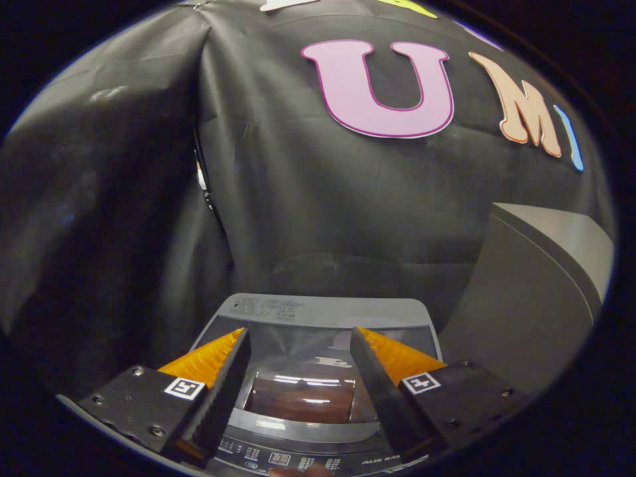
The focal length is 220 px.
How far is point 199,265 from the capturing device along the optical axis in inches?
11.73

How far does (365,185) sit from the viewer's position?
27.7cm

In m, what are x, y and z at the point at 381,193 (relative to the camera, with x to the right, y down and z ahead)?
(0.086, -0.069, 0.277)

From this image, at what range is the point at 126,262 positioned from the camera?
0.21 m

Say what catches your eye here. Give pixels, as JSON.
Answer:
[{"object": "grey top-loading washing machine", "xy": [336, 311]}, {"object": "control panel", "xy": [297, 457]}, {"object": "black cloth wall", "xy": [297, 198]}]

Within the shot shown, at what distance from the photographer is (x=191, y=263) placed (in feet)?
0.95

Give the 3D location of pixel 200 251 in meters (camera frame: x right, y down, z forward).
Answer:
(-0.183, 0.022, 0.303)

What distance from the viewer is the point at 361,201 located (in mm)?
287

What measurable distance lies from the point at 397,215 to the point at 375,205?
34 mm

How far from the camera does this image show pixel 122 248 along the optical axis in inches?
8.11

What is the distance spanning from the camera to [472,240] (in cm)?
26.7

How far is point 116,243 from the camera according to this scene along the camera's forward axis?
0.644 feet
